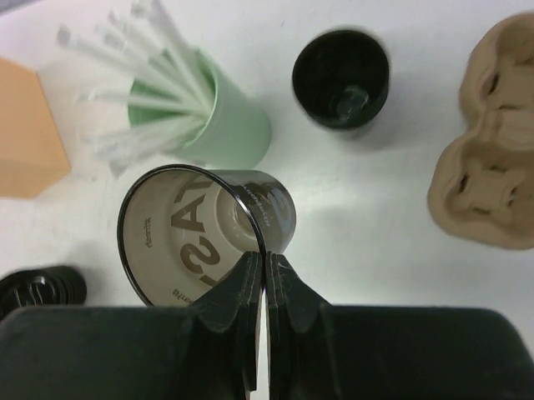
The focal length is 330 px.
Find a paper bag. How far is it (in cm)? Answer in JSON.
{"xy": [34, 160], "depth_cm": 50.4}
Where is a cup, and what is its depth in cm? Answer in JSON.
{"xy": [342, 70], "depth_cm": 33.9}
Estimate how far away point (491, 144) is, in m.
0.306
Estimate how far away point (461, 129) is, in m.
0.372
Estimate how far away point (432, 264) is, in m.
0.374
